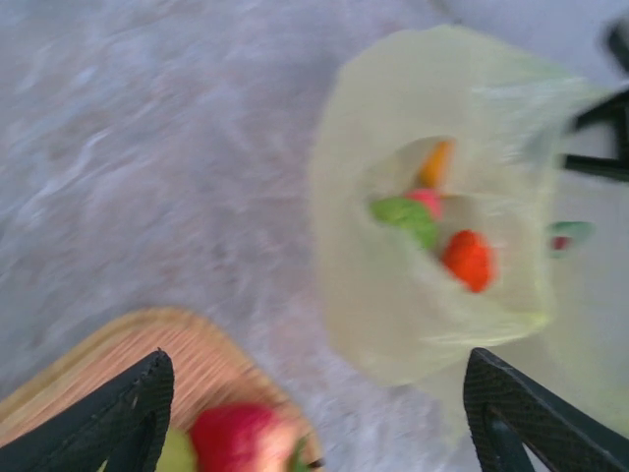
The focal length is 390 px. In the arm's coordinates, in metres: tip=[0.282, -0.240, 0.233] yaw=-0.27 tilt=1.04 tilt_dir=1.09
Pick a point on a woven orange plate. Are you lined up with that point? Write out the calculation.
Woven orange plate: at (214, 374)
Where the gripper would land if it went straight down: (225, 424)
Offset right in the image ≈ -0.007 m
Offset up in the image ≈ 0.035 m
Image right, in the arm's axes = (cos(yaw), sin(yaw)) = (cos(-0.27), sin(-0.27)) = (0.964, -0.267)
Image up, in the arm's axes = (-sin(yaw), cos(yaw)) = (0.267, 0.964)
Move = offset right * image right + offset up * image up = -0.007 * (0.964, -0.267) + 0.035 * (0.267, 0.964) = (0.003, 0.036) m
Goal = tip + move = (0.282, -0.240) + (0.003, 0.036) = (0.285, -0.204) m
Distance to move = sqrt(0.003^2 + 0.036^2) = 0.036 m
Lined up (within 0.02 m)? 0.036 >= 0.02, so no
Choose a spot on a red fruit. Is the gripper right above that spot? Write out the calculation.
Red fruit: at (237, 437)
Where the gripper would land if it went straight down: (225, 424)
Offset right in the image ≈ 0.007 m
Offset up in the image ≈ -0.007 m
Image right, in the arm's axes = (cos(yaw), sin(yaw)) = (cos(-0.27), sin(-0.27)) = (0.964, -0.267)
Image up, in the arm's axes = (-sin(yaw), cos(yaw)) = (0.267, 0.964)
Move = offset right * image right + offset up * image up = 0.007 * (0.964, -0.267) + (-0.007) * (0.267, 0.964) = (0.005, -0.009) m
Goal = tip + move = (0.282, -0.240) + (0.005, -0.009) = (0.287, -0.249) m
Distance to move = sqrt(0.005^2 + (-0.009)^2) = 0.010 m
Lined up (within 0.02 m)? 0.010 < 0.02, so yes
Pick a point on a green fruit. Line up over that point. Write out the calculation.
Green fruit: at (405, 213)
Where the gripper would land if it went straight down: (225, 424)
Offset right in the image ≈ 0.138 m
Offset up in the image ≈ 0.172 m
Image right, in the arm's axes = (cos(yaw), sin(yaw)) = (cos(-0.27), sin(-0.27)) = (0.964, -0.267)
Image up, in the arm's axes = (-sin(yaw), cos(yaw)) = (0.267, 0.964)
Move = offset right * image right + offset up * image up = 0.138 * (0.964, -0.267) + 0.172 * (0.267, 0.964) = (0.179, 0.129) m
Goal = tip + move = (0.282, -0.240) + (0.179, 0.129) = (0.461, -0.111) m
Distance to move = sqrt(0.179^2 + 0.129^2) = 0.221 m
Lined up before moving (within 0.02 m)? 0.221 >= 0.02, so no
